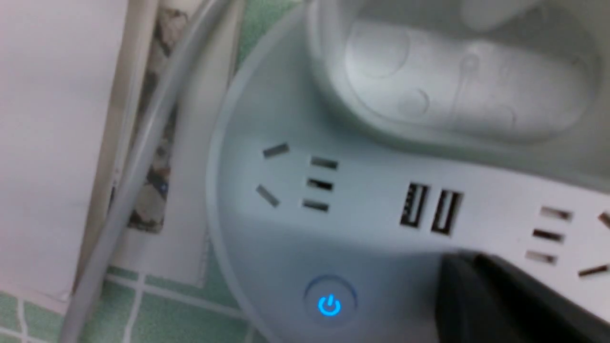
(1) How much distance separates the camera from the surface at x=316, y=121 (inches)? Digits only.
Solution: 4.7
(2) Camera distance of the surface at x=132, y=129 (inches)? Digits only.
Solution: 5.2
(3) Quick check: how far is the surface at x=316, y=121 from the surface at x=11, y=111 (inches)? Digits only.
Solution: 3.5
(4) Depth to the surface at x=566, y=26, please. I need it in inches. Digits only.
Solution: 4.3
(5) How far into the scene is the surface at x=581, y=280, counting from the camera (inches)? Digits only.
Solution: 4.7
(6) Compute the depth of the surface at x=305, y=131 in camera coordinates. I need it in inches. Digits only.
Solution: 4.7
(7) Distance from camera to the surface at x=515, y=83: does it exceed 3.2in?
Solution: yes
